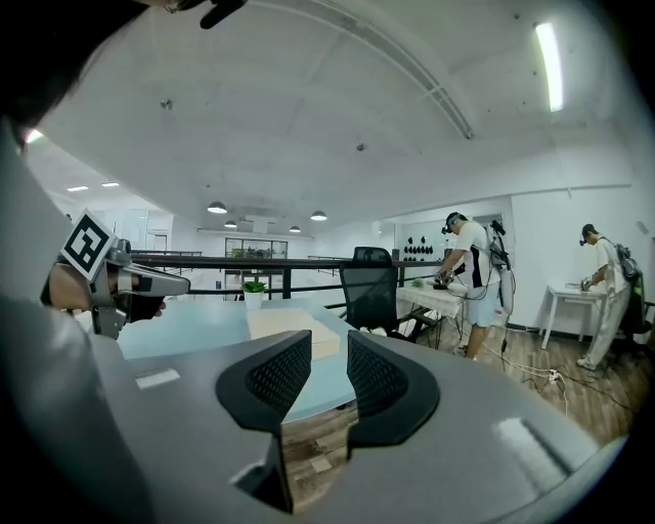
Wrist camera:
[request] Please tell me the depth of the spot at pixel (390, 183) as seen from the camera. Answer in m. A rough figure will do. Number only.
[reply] 3.6
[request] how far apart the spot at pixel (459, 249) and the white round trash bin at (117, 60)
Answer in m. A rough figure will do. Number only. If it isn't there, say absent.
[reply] absent
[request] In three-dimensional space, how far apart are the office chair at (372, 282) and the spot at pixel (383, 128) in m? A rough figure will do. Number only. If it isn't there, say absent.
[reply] 3.1
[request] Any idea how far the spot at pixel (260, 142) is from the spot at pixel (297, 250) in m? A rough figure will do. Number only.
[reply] 4.8
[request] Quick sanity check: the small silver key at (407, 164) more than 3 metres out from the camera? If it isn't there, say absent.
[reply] absent
